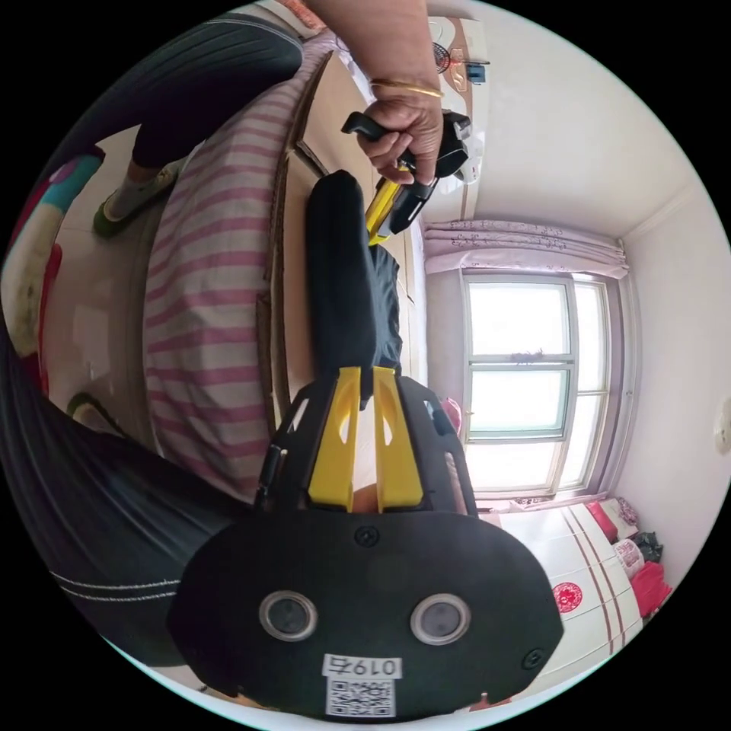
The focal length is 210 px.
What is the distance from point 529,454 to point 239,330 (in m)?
3.43

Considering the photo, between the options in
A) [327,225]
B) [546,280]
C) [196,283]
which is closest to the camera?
[196,283]

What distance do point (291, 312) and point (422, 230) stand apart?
2325 mm

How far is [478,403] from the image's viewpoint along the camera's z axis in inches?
100.11

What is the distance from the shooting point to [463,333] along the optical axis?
2.29 meters

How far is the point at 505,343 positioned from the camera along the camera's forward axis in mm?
2345

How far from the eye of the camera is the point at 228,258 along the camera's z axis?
164mm

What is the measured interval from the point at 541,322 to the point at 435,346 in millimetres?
1503

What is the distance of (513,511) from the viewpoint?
2.10 m

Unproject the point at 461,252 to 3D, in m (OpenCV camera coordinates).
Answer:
(1.063, -1.333, 2.024)

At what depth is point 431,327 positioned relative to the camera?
7.773 feet

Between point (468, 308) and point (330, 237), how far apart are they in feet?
8.68

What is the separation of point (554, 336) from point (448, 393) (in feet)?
5.44

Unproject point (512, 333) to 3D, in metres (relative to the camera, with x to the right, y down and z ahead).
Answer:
(1.852, -0.494, 2.304)

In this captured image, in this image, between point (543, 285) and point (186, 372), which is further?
point (543, 285)

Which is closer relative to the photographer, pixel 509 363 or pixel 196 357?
pixel 196 357

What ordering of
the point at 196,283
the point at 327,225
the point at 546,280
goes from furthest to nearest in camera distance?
1. the point at 546,280
2. the point at 327,225
3. the point at 196,283

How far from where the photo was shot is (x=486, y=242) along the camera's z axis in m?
1.93

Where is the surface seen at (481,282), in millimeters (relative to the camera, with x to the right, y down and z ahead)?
(1490, -1146, 2369)

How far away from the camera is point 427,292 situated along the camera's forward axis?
2311 millimetres

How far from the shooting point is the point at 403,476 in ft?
0.21

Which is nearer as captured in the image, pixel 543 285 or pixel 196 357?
pixel 196 357

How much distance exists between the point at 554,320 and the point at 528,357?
64.5 centimetres
